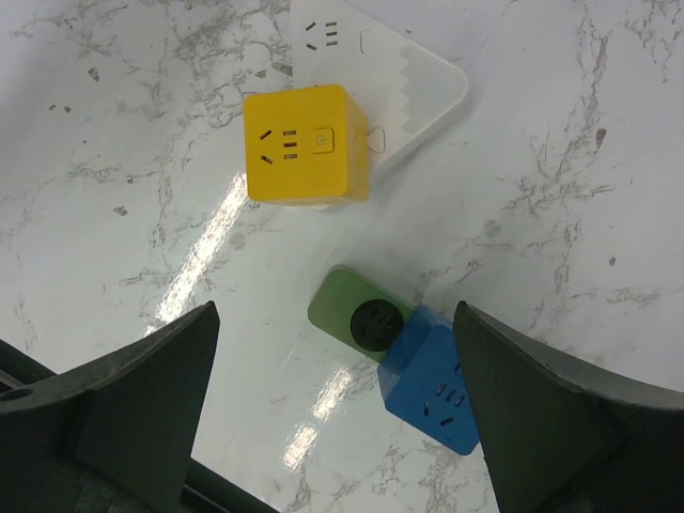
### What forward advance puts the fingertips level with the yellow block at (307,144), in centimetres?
11.1 centimetres more.

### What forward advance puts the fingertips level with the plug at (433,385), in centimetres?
1.6 centimetres more.

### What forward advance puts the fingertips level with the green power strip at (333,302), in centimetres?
8.6 centimetres more.

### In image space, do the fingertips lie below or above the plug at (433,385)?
The fingertips appear above the plug at (433,385) in the picture.

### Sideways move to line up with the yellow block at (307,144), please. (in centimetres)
About 1.5 centimetres to the left, I think.

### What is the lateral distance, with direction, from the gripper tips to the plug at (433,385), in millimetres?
Looks like 54 millimetres to the right.

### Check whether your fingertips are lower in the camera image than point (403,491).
No.

